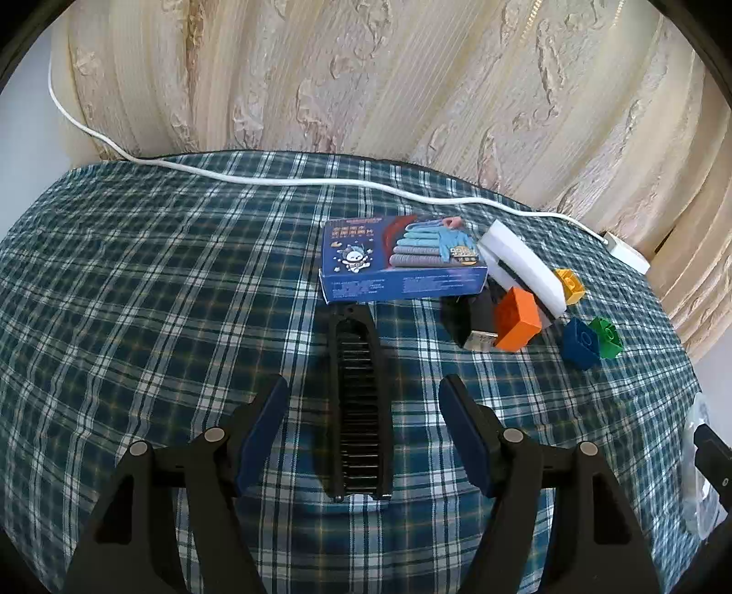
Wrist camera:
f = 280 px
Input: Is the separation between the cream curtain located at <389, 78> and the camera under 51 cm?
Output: yes
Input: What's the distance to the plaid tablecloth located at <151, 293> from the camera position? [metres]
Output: The depth is 0.148 m.
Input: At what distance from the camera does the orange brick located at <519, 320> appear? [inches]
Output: Maybe 6.0 in.
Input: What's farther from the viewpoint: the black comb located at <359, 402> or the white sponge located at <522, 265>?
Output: The white sponge is deeper.
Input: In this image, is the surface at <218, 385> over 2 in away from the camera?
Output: yes
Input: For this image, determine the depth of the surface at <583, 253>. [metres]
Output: The surface at <583, 253> sits about 0.320 m away.
